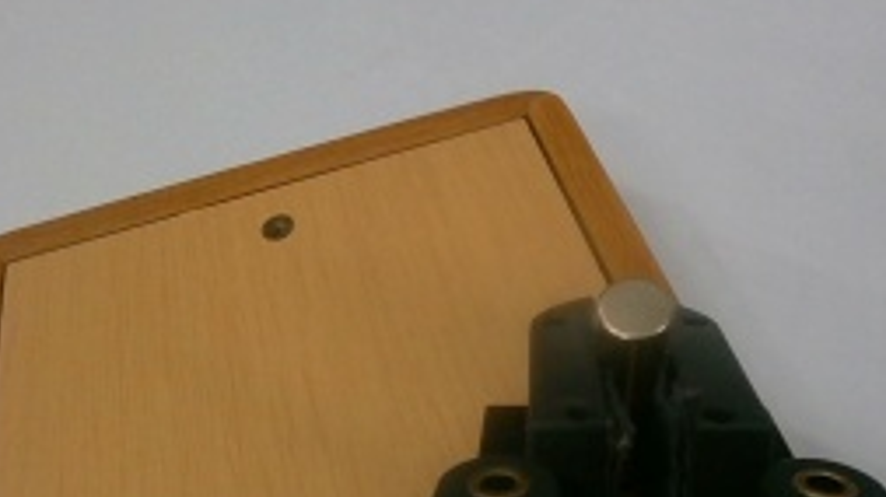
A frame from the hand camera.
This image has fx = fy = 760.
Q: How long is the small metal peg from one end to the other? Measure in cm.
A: 1.3 cm
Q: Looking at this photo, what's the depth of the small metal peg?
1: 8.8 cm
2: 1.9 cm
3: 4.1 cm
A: 1
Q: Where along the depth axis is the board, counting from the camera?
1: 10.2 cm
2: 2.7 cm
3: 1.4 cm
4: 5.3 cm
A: 1
